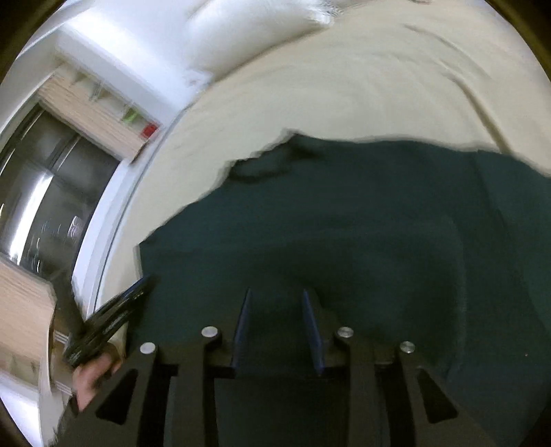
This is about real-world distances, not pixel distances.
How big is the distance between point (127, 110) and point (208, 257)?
7.282ft

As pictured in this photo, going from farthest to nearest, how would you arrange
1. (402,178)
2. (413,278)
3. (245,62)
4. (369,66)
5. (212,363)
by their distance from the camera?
(245,62) > (369,66) > (402,178) > (413,278) > (212,363)

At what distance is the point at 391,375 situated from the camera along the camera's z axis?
56mm

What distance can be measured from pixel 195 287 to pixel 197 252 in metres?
0.036

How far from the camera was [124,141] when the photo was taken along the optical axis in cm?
151.6

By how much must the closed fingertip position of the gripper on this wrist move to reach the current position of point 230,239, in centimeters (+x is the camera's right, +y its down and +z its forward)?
(-4.0, -3.6, 4.9)

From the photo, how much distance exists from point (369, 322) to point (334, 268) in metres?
0.036

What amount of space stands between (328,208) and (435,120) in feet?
0.411

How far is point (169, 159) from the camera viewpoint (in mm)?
499

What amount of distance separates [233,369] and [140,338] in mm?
215

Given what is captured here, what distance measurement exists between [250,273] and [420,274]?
0.359 feet

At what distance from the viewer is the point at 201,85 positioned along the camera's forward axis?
1238 mm

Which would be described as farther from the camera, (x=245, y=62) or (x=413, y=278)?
(x=245, y=62)

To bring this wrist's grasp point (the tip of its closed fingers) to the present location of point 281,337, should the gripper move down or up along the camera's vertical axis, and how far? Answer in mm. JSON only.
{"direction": "down", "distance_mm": 22}

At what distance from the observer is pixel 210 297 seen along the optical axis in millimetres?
163

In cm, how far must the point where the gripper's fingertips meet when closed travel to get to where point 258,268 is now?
2.6

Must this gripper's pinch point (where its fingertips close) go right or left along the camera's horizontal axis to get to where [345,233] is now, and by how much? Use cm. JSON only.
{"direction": "right", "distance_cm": 3.9}

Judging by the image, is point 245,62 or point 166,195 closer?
point 166,195

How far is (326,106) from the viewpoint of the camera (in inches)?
7.95

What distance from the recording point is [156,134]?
155.7 centimetres

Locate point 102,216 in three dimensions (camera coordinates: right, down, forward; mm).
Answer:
(-1655, -211, 1512)

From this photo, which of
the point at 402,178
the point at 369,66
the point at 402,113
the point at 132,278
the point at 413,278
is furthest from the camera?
the point at 132,278

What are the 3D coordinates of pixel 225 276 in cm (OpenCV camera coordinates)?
(-4.0, 3.0, 16.3)

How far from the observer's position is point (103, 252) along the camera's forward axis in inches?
47.87

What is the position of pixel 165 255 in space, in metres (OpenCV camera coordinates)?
(-0.137, 0.022, 0.238)

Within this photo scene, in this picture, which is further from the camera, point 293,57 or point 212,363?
point 293,57

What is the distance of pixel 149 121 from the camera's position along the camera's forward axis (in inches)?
61.98
